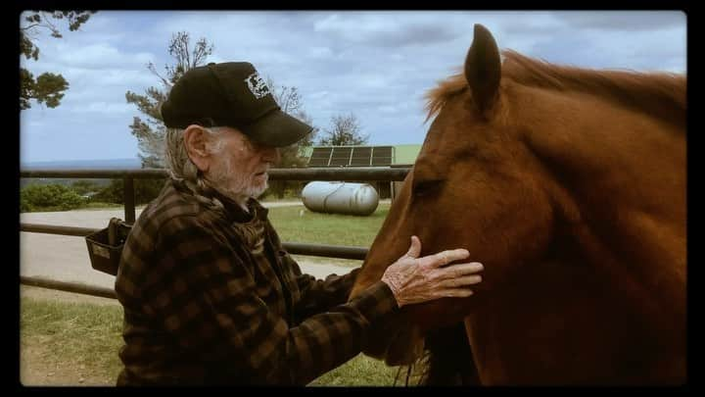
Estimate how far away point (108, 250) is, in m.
2.41
